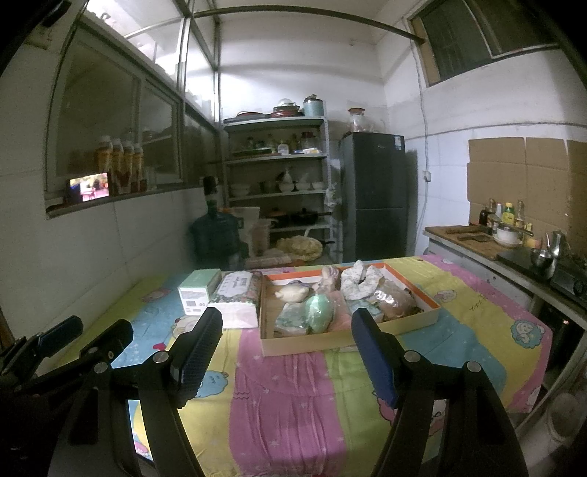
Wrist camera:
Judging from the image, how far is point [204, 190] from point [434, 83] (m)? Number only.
2.12

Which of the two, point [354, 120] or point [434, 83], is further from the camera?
point [354, 120]

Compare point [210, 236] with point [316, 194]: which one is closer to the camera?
point [210, 236]

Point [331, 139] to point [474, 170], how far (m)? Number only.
1.55

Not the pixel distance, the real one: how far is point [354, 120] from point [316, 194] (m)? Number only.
0.92

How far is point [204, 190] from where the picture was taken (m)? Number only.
1.10

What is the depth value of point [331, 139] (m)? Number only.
2.26

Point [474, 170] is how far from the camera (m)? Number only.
1.16

